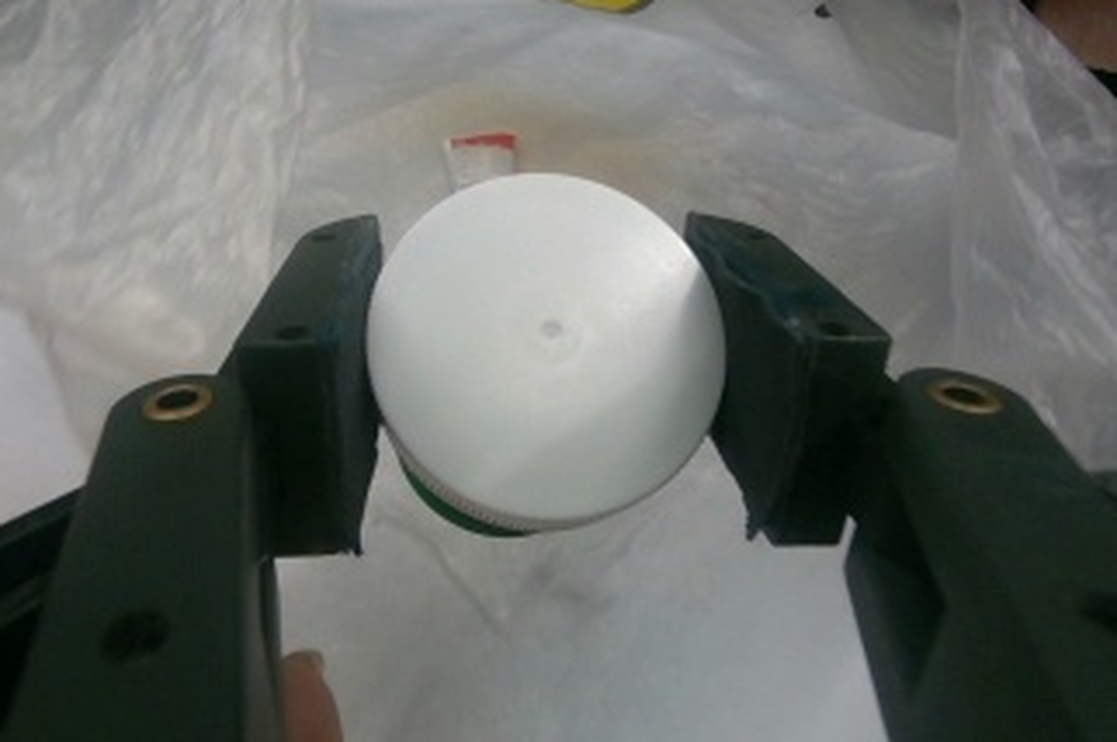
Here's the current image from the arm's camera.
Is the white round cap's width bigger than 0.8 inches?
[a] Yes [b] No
[a] Yes
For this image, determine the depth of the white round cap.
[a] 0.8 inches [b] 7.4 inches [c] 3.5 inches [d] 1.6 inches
[c] 3.5 inches
